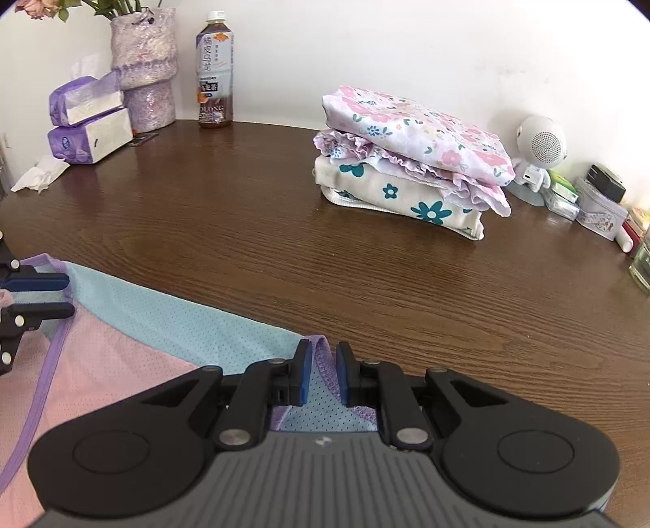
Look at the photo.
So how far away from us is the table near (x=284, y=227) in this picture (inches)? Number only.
10.4
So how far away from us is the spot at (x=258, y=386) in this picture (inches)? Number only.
3.1
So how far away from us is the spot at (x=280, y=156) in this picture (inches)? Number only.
14.6
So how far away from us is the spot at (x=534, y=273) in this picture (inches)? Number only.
10.0
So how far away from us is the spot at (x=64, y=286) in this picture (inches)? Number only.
7.0
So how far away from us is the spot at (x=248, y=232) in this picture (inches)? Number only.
10.0
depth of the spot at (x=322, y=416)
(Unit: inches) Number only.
5.8
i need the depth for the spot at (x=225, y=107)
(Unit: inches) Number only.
17.2
